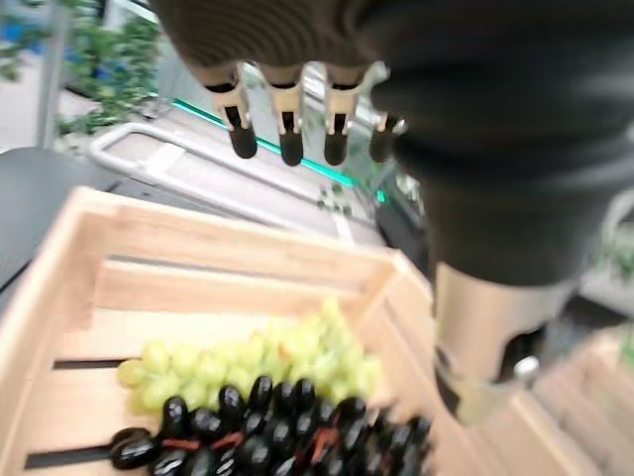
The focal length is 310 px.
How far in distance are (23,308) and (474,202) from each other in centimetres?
19.6

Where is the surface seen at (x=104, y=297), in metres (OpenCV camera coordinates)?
(-0.192, 0.036, 0.272)

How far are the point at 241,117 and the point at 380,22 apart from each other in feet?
0.37

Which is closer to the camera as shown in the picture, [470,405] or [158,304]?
[470,405]

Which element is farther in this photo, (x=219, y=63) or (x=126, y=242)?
(x=126, y=242)

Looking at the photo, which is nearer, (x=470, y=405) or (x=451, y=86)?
(x=451, y=86)

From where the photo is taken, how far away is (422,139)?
0.07 metres

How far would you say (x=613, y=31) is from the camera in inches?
1.70

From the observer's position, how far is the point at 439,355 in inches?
4.80

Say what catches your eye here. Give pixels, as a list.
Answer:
- green grapes (249,363)

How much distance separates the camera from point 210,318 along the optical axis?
32.6 centimetres

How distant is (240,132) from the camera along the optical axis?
161 mm

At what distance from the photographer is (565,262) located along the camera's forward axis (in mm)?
69

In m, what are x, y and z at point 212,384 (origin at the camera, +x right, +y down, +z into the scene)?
(-0.087, 0.101, 0.243)

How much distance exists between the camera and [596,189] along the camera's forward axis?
0.185ft

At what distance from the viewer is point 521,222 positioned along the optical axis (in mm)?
65

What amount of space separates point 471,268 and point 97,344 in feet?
0.95

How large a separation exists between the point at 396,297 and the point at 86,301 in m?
0.32
